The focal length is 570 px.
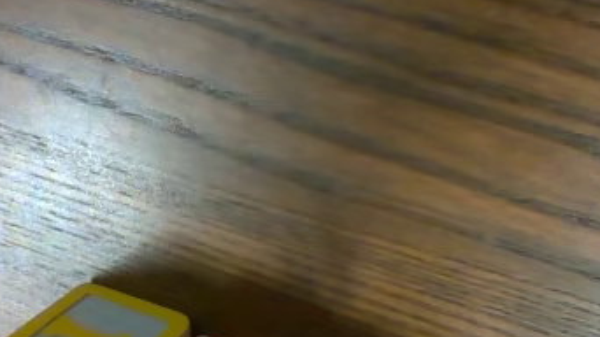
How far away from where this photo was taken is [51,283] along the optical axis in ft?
0.48

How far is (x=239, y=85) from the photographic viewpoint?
0.337ft

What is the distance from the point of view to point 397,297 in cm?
10.5

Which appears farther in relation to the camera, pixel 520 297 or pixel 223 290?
pixel 223 290

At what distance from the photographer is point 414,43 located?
0.09 m

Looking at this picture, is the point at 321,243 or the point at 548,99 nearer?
the point at 548,99

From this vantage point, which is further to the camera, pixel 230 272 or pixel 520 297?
pixel 230 272

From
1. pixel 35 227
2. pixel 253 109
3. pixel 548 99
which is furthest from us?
pixel 35 227

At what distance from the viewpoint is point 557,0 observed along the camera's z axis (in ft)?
0.25

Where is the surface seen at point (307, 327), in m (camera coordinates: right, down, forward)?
(0.002, 0.033, 0.117)

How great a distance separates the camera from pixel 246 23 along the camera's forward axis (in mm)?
98

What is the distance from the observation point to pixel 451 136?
90 millimetres

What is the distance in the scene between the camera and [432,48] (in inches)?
3.40

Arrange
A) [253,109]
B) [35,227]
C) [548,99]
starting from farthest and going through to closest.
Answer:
[35,227], [253,109], [548,99]

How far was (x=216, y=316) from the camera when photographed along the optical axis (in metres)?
0.13

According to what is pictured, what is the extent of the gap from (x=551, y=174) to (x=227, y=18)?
5.9cm

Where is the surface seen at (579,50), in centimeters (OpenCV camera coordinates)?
(3.9, -1.7, 7.8)

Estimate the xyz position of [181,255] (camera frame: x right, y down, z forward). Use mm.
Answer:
(-25, 19, 124)

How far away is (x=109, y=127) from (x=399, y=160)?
0.06 metres

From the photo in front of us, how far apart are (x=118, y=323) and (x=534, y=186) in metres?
0.09

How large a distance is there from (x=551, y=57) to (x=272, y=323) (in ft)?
0.25

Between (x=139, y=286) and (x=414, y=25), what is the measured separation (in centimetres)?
8.6
